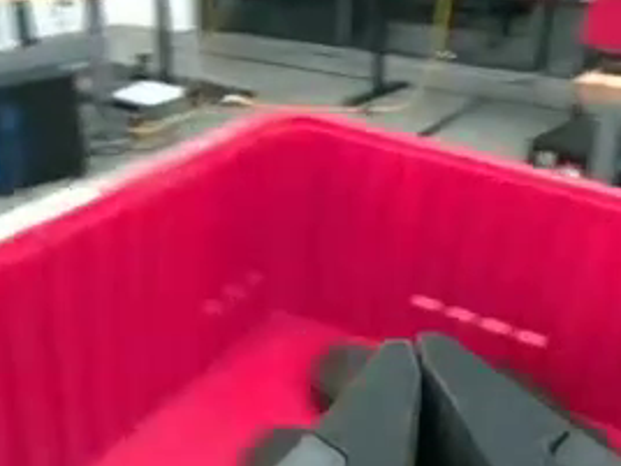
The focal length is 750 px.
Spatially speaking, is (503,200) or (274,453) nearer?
(274,453)

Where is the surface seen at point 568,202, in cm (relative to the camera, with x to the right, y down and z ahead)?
(20.6, -2.4, 58.6)

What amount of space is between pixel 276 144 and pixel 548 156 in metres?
2.286

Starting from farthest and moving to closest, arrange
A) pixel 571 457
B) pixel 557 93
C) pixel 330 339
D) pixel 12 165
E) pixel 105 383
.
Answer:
pixel 557 93, pixel 12 165, pixel 330 339, pixel 105 383, pixel 571 457

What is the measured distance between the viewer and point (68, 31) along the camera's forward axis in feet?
13.313

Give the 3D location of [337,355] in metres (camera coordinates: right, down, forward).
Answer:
(0.024, 0.107, 0.652)

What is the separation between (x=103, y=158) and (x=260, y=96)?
1.359 metres

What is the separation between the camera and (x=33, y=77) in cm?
353.6

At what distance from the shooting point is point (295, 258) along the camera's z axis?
727mm

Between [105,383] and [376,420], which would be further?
[105,383]

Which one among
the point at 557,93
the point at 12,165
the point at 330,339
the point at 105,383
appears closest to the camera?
the point at 105,383

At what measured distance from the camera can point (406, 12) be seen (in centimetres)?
516.9

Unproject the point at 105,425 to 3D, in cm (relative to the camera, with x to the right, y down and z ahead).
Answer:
(-14.6, 13.8, 54.4)

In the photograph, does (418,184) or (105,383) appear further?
(418,184)

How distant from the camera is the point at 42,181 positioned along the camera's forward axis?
11.853 ft

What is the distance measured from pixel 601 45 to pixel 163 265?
202.0 centimetres

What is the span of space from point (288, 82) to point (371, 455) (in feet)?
17.835

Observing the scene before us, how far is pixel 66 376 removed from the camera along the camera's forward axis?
495 millimetres

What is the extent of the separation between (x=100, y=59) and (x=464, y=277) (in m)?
3.692

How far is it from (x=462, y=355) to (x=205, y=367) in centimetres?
57.5

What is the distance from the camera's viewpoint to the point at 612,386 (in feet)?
2.015

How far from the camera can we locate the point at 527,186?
0.601 meters

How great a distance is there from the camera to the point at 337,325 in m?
0.742
